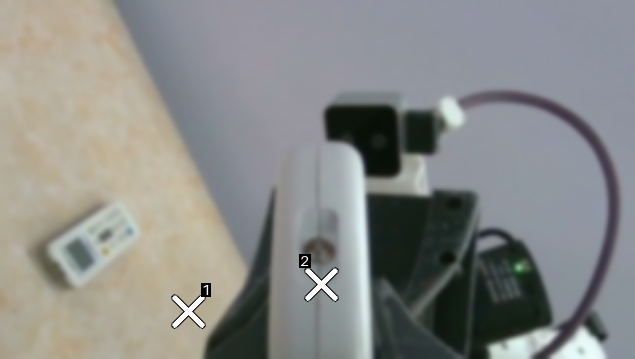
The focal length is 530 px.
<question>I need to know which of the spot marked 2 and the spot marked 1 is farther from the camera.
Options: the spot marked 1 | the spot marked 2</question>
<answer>the spot marked 1</answer>
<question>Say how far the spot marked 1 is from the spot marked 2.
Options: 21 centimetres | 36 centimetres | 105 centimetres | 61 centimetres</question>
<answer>61 centimetres</answer>
